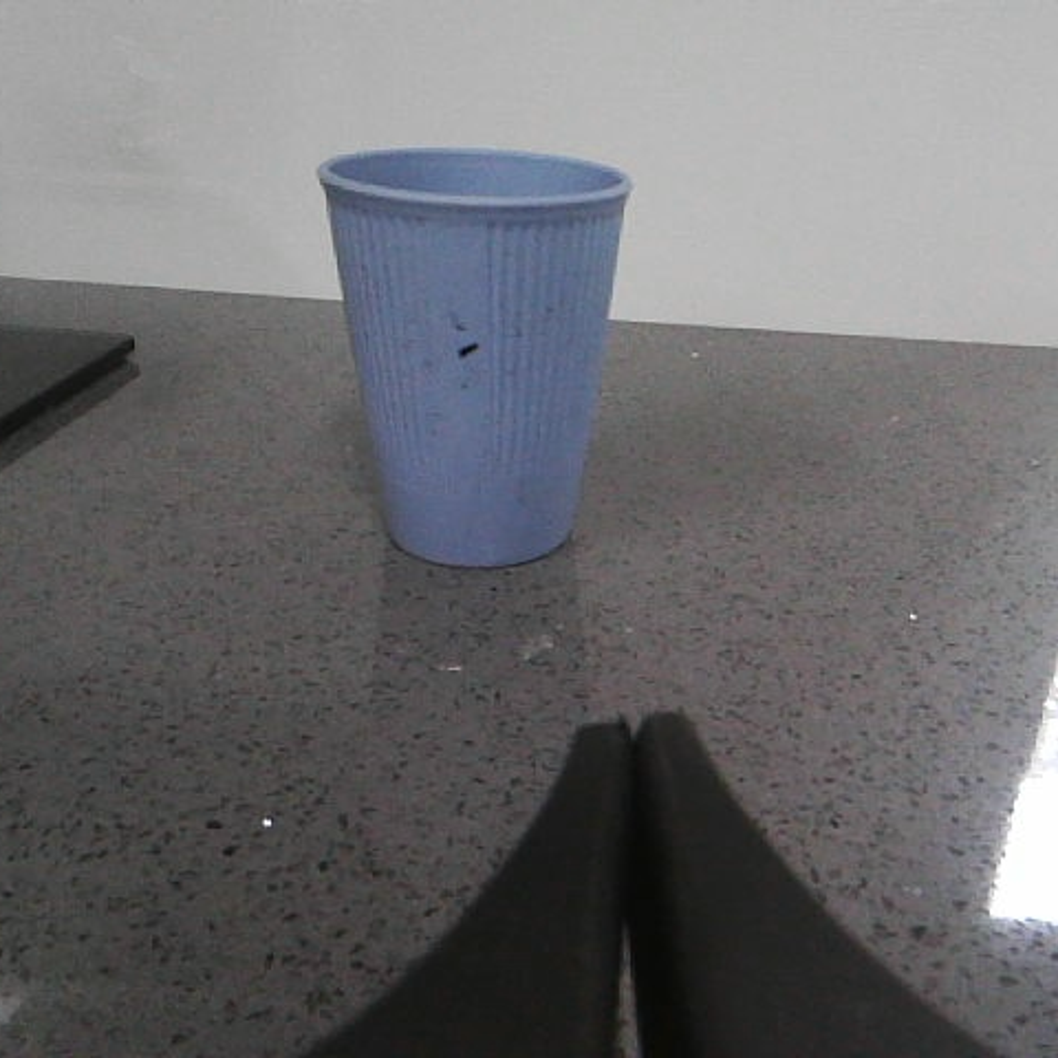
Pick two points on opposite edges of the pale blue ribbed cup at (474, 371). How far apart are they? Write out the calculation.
Real size ≈ 12.5 cm
Endpoints: (474, 150), (474, 565)
Apparent size = 565 - 150 = 415 px
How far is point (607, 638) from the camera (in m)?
0.285
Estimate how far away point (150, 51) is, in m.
0.510
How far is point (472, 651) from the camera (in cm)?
27.6
